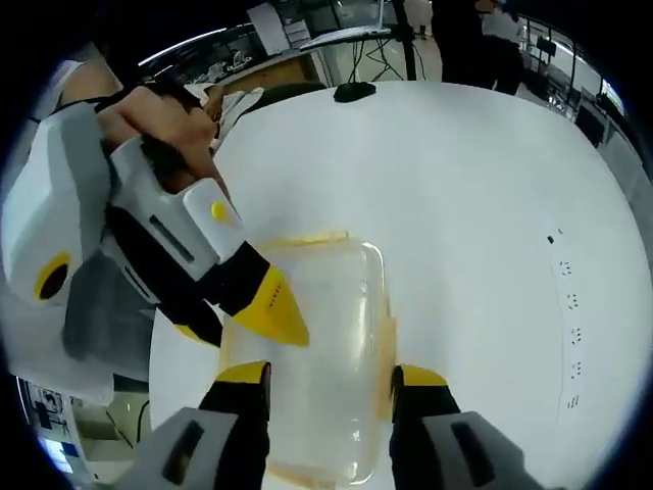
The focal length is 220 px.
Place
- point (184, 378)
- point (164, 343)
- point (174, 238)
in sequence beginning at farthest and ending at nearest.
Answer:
1. point (164, 343)
2. point (184, 378)
3. point (174, 238)

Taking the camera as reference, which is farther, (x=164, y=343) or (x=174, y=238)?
(x=164, y=343)

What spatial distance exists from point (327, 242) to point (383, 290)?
0.081m

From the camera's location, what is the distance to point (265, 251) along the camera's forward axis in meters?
0.252

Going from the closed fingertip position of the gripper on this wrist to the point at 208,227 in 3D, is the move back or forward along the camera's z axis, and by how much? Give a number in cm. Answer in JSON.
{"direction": "back", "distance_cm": 6.0}

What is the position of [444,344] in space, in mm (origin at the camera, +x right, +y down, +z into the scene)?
(104, 75, 162)

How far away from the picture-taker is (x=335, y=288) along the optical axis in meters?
0.212

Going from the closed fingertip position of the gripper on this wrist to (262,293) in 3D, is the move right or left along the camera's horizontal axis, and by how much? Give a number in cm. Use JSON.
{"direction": "left", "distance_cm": 3.9}

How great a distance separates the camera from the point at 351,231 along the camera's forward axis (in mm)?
234

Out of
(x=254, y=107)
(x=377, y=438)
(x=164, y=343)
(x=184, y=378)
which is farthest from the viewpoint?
(x=254, y=107)

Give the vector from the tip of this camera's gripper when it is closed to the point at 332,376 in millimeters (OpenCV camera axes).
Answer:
(-7, 50, 49)

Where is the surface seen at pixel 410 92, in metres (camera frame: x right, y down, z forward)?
(0.188, -0.384, 0.350)

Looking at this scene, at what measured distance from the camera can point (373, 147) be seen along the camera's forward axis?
0.940ft

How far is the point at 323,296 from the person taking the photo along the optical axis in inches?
8.33

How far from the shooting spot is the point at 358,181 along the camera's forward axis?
263 millimetres

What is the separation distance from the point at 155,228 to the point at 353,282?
0.177m

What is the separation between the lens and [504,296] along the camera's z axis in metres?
0.159

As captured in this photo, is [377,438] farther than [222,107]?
No

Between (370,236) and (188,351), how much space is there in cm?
27.5

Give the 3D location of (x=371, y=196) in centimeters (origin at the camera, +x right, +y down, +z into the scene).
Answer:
(5.3, -7.8, 24.7)

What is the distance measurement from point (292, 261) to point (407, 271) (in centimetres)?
12.4

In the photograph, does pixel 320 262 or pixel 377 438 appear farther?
pixel 320 262

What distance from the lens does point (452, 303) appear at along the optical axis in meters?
0.174

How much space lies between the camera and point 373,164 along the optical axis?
0.269 metres

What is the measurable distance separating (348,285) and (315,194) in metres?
0.132

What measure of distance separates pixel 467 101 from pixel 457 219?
36.6 cm

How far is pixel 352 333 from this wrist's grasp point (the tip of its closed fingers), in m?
0.064
